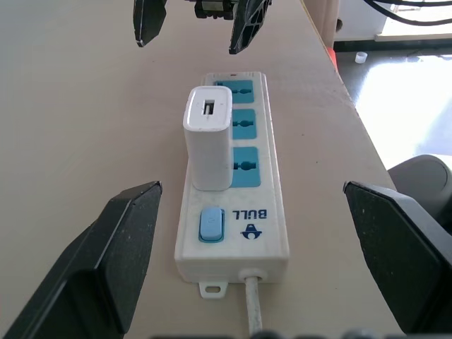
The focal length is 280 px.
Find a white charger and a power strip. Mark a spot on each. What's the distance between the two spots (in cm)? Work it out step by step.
White charger: pixel (208, 145), depth ≈ 13.2 cm
Power strip: pixel (233, 232), depth ≈ 14.1 cm
Difference in the image plane ≈ 4.5 cm
Depth difference = 14.1 - 13.2 = 0.9 cm
Distance = √(difference in the image plane² + depth difference²) = √(4.5² + 0.9²) = 4.6 cm
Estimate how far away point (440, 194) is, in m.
0.32
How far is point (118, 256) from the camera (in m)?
0.07
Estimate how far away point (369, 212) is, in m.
0.09
